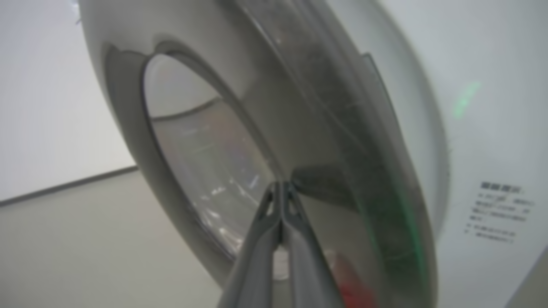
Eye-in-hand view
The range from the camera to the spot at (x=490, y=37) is 0.121 m.
